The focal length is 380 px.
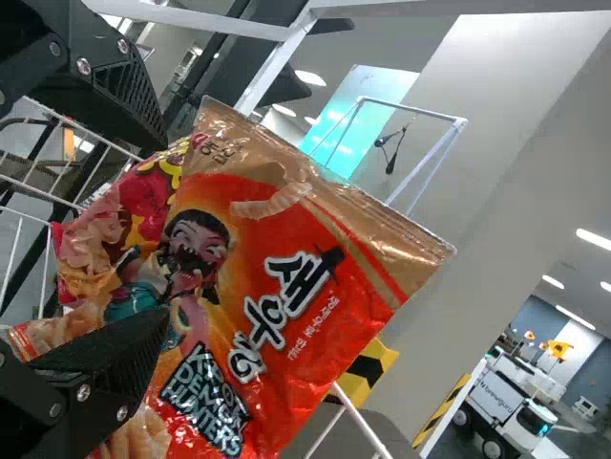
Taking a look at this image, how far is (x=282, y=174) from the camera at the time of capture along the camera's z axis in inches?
7.19

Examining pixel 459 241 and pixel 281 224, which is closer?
pixel 281 224

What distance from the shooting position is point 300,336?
175 mm

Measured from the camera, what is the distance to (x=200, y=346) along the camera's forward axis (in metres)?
0.195

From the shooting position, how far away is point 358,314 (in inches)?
6.52

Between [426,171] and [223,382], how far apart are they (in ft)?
3.980

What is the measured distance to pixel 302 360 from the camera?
0.576 ft

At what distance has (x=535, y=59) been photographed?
52.69 inches

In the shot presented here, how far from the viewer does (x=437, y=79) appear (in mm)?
1656

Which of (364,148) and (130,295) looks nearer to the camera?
(130,295)

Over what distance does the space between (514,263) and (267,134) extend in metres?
1.569

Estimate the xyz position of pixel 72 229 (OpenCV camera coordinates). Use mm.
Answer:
(-181, 1, 285)

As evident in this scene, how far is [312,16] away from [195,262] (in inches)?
13.28

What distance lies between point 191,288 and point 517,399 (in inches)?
154.38

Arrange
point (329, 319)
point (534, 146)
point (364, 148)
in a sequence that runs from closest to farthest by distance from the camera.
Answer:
1. point (329, 319)
2. point (534, 146)
3. point (364, 148)

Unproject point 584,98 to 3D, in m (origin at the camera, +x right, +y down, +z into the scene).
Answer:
(0.946, -0.442, 1.282)

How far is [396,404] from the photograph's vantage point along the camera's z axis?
1517 millimetres

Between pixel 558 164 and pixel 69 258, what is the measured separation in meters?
1.562

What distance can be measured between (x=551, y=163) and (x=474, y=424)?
303.3cm

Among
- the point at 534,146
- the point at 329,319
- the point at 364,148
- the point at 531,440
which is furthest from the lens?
the point at 531,440

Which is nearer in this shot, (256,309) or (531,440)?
(256,309)

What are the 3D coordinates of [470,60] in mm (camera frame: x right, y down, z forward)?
(673, -700, 1567)

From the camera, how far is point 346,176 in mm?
1826
